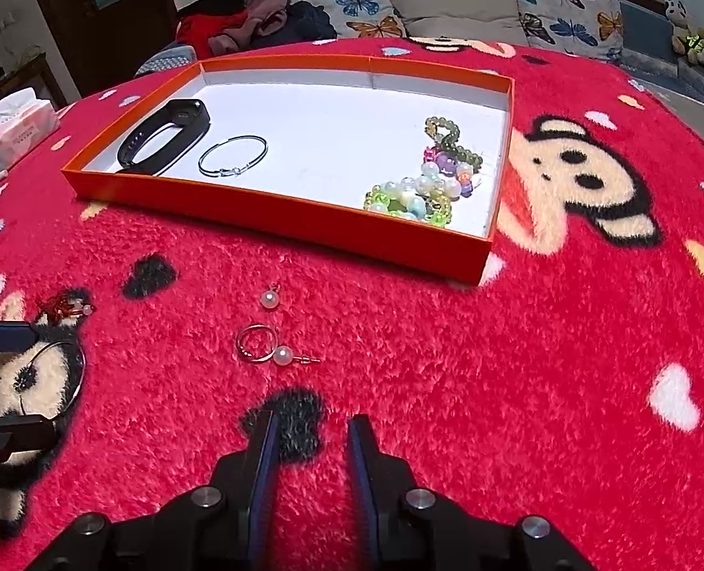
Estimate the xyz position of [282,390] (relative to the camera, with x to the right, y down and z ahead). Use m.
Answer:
(-0.026, 0.040, 0.141)

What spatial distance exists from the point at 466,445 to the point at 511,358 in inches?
1.60

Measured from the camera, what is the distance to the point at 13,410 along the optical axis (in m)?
0.134

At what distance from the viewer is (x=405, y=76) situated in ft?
0.914

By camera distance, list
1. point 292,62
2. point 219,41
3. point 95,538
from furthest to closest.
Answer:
1. point 219,41
2. point 292,62
3. point 95,538

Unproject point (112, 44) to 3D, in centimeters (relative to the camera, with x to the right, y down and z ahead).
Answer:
(-142.0, -157.3, 171.6)

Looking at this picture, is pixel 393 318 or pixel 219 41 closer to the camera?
pixel 393 318

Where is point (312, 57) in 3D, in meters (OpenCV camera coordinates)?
(-0.029, -0.202, 0.295)

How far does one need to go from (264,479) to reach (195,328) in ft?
0.326

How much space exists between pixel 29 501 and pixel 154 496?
72 millimetres

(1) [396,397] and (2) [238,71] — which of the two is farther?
(2) [238,71]

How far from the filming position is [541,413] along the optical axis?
124mm

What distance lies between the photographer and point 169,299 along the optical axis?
0.572 ft

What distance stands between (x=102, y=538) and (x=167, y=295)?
0.457 ft

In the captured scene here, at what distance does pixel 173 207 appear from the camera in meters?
0.208

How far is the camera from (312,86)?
30.9 cm

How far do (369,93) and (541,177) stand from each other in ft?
0.512

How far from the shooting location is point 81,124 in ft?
1.260

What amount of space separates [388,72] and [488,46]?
206mm

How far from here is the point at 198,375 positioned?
0.481ft

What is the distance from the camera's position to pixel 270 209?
0.178 m

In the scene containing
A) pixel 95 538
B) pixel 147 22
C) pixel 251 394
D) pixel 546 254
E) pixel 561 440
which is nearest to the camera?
pixel 95 538

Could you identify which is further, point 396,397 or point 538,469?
point 396,397
